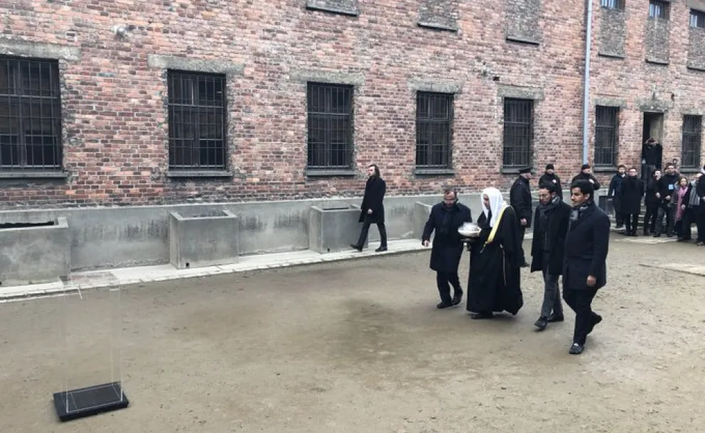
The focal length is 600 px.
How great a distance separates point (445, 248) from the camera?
26.2 ft

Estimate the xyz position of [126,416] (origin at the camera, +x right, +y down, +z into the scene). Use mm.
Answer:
(-1793, 1590, 4750)

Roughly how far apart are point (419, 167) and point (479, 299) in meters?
7.42

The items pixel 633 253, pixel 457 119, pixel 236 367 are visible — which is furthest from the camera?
pixel 457 119

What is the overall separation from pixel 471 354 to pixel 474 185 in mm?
9600

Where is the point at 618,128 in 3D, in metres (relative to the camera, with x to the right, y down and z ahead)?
(8.06, -2.68, 18.11)

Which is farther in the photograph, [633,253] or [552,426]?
[633,253]

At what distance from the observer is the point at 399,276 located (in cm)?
1026

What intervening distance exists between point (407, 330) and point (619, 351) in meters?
2.30

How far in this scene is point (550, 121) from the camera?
54.6 ft

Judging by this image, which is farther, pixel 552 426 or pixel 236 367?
pixel 236 367

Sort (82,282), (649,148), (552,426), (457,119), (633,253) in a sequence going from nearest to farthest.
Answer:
1. (552,426)
2. (82,282)
3. (633,253)
4. (457,119)
5. (649,148)

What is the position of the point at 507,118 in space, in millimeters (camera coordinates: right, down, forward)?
(4142, -2638, 16016)

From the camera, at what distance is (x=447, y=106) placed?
14867 mm

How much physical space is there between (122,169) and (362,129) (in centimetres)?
521

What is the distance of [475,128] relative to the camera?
49.9ft

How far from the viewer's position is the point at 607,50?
17.6 metres

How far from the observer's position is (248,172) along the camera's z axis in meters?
12.0

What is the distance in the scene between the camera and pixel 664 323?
7344mm

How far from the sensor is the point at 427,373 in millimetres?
5629

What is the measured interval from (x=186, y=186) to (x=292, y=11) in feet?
13.8

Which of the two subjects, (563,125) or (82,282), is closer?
(82,282)

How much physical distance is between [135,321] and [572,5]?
48.5ft
